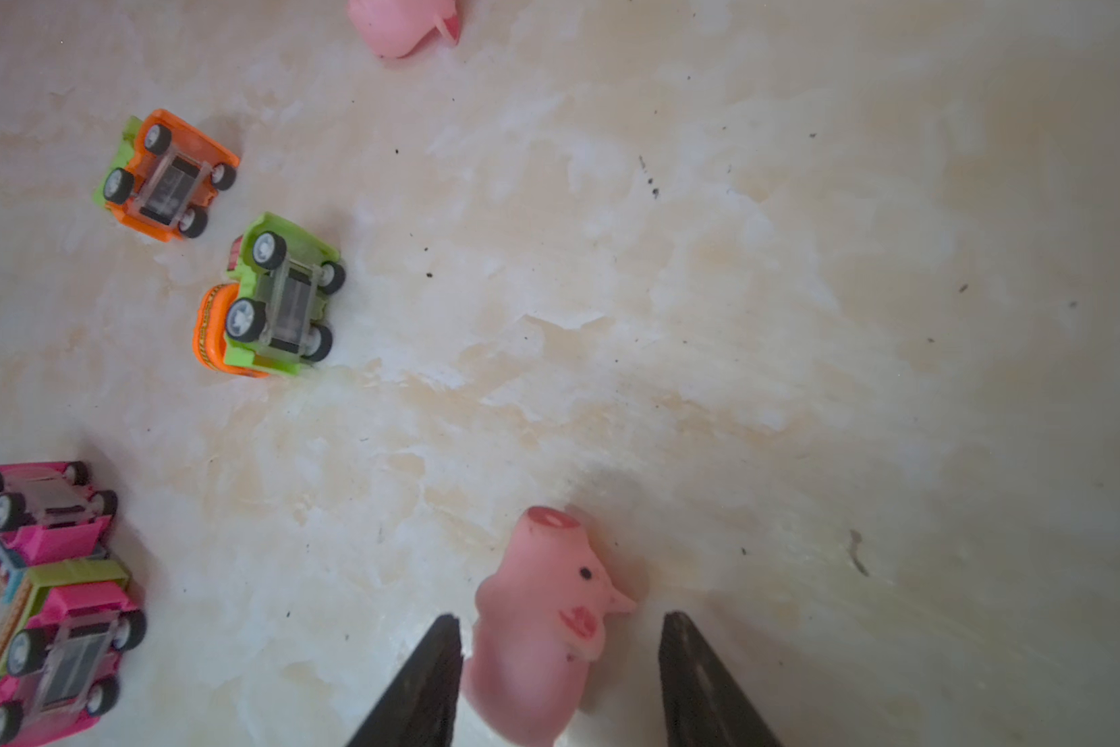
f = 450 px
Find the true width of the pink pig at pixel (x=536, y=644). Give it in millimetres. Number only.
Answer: 28
